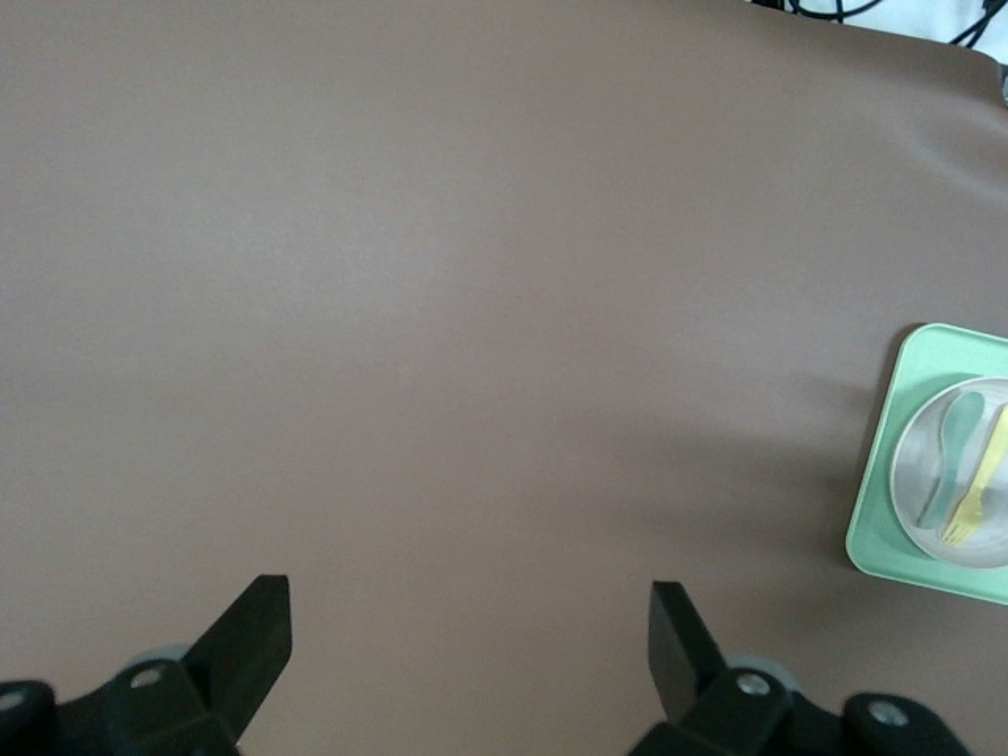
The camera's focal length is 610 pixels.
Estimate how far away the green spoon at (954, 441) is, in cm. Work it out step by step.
Physical span ≈ 14.3 cm
Opposite edges: (926, 528), (970, 393)
Span in the image = √((970 - 926)² + (528 - 393)²) = 142 px
Depth = focal length × physical span / span in the image = 610 × 14.3 / 142 = 61.4 cm
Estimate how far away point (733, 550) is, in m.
0.633
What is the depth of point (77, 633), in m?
0.626
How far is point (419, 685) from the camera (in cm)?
63.8
